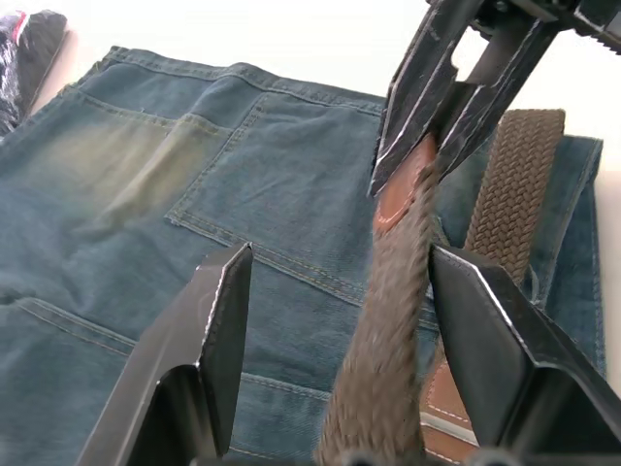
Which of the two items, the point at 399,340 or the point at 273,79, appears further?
the point at 273,79

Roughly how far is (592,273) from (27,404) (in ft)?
1.04

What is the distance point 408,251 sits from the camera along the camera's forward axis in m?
0.10

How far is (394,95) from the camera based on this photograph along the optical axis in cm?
12.9

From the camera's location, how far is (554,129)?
20.8 cm

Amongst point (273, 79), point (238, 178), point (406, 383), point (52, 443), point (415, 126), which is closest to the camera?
point (406, 383)

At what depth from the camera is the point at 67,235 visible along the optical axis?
0.27 meters

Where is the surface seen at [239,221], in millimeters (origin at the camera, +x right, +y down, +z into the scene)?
(-48, -7, 262)

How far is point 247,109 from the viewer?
1.051ft

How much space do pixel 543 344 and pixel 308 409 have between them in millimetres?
152

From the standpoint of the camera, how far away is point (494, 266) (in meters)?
0.08

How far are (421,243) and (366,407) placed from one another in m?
0.04

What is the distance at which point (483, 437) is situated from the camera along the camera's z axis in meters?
0.07

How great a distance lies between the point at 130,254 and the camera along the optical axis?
253 millimetres

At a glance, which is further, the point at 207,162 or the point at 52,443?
the point at 207,162

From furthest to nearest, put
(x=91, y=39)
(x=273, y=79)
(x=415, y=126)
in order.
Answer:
1. (x=91, y=39)
2. (x=273, y=79)
3. (x=415, y=126)

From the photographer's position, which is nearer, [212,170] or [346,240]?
[346,240]

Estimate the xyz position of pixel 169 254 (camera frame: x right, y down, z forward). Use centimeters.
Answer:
(-9.3, 1.5, 25.2)

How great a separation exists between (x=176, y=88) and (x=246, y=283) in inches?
12.76

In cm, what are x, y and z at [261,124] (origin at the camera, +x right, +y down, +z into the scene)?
(-3.9, -8.6, 30.8)

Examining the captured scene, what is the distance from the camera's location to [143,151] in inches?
12.36

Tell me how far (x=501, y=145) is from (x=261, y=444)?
20.2 cm

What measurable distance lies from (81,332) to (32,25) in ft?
1.25
